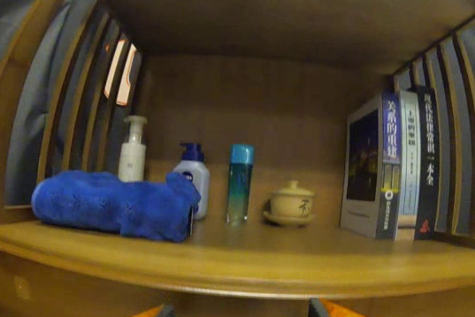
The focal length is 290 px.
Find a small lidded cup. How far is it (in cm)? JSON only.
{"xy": [292, 204], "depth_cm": 45.6}
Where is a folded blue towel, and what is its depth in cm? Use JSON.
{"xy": [115, 204], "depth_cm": 24.5}
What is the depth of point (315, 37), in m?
0.430
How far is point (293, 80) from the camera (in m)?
0.543
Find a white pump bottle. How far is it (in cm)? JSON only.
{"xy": [132, 151], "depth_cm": 45.6}
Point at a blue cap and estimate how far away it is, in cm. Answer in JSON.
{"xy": [192, 151], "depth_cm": 47.0}
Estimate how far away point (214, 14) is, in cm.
38.2
